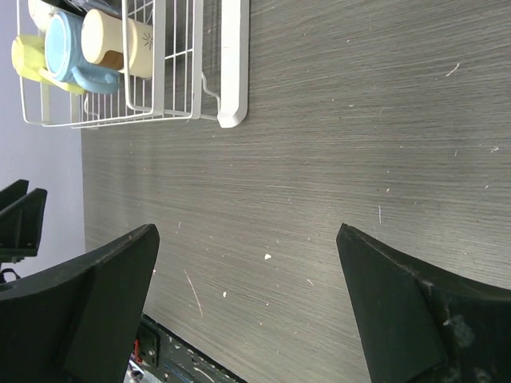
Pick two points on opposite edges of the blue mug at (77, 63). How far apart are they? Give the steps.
Real size ~ 13.0 cm
Edge pixels: (50, 21), (97, 93)
Size in pixels = sqrt((97 - 50)**2 + (93 - 21)**2) = 86 px
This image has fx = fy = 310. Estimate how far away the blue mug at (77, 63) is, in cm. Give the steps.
Distance from the camera = focal length * real size / size in pixels = 310 * 13.0 / 86 = 46.9 cm
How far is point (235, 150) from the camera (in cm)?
42.2
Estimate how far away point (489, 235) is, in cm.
24.6
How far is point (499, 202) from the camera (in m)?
0.241
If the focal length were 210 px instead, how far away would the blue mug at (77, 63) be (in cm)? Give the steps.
Distance from the camera = focal length * real size / size in pixels = 210 * 13.0 / 86 = 31.7 cm
